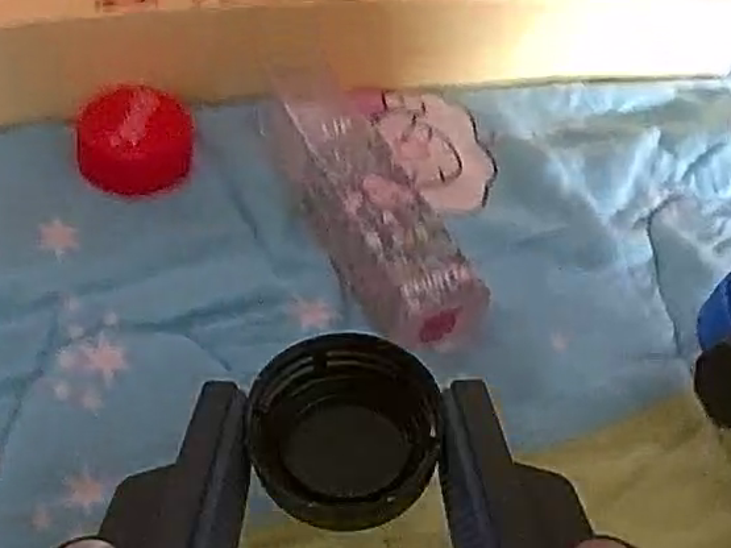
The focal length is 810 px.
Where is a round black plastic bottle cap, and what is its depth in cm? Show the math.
Position in the image: (341, 447)
Edges: (345, 332), (345, 532)
Size in the image = 532 − 332 = 200 px
Actual size ≈ 3.1 cm
Depth = focal length × actual size ÷ size in the image = 810 × 3.1 ÷ 200 = 12.6 cm
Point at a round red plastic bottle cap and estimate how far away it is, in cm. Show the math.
Position in the image: (135, 137)
Edges: (75, 141), (194, 141)
Size in the image = 194 − 75 = 119 px
Actual size ≈ 2.9 cm
Depth = focal length × actual size ÷ size in the image = 810 × 2.9 ÷ 119 = 19.7 cm
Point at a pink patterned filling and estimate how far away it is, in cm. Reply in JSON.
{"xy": [377, 229], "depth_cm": 17.2}
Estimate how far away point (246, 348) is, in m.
0.166
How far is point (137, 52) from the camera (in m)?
0.197
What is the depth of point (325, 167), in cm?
18.3
